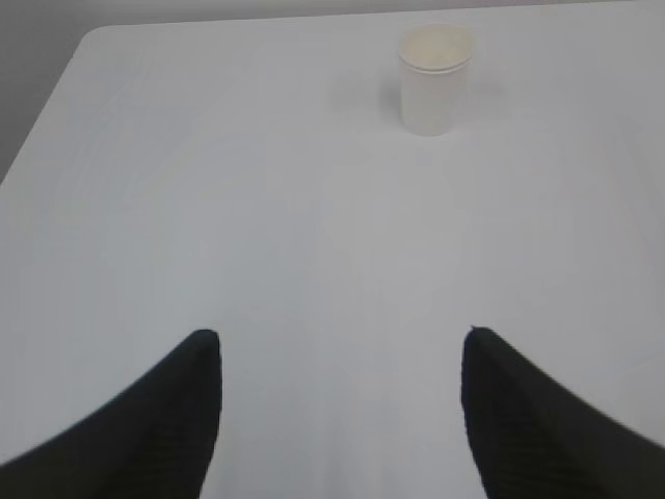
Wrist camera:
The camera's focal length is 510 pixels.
Operator: Distance from pixel (x=22, y=357) to pixel (x=38, y=392)?
(A) 57 mm
(B) 36 mm
Robot: B
Operator: How far is pixel (x=366, y=318) from where the picture was taken?
(A) 389 mm
(B) 629 mm
Robot: A
Operator: farther from camera: pixel (x=366, y=351) or pixel (x=115, y=270)?
(A) pixel (x=115, y=270)
(B) pixel (x=366, y=351)
Robot: A
